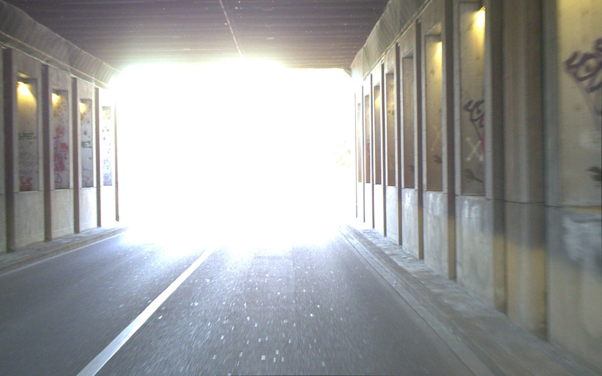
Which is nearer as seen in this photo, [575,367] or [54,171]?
[575,367]

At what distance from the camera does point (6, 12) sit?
18892 millimetres

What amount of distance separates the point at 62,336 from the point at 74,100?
16.1 meters

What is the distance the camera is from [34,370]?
8.18m

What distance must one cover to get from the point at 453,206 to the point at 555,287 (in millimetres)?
5054

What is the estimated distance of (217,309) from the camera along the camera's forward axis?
39.1 ft

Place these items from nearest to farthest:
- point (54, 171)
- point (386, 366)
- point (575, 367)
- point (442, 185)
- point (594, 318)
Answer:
point (594, 318), point (575, 367), point (386, 366), point (442, 185), point (54, 171)

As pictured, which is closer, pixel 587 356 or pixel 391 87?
pixel 587 356

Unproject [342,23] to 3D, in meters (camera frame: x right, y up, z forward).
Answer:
(0.92, 3.36, 22.56)

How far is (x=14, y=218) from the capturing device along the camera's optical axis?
1958 centimetres

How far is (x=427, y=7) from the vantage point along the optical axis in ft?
55.5

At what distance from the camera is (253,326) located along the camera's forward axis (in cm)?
1060

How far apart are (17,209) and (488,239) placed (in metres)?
11.2

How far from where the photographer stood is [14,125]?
19705 mm

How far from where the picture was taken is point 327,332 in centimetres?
1017

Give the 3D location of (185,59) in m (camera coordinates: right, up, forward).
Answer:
(-3.07, 3.35, 28.95)

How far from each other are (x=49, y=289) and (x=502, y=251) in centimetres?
621

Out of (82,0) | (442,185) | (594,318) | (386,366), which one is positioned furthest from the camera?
(82,0)

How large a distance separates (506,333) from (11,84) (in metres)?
12.4

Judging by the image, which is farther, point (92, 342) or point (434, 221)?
point (434, 221)

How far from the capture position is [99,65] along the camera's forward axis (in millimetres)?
27921

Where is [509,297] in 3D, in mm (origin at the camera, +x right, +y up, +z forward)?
(2134, -1147, 10905)

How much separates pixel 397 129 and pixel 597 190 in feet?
46.3
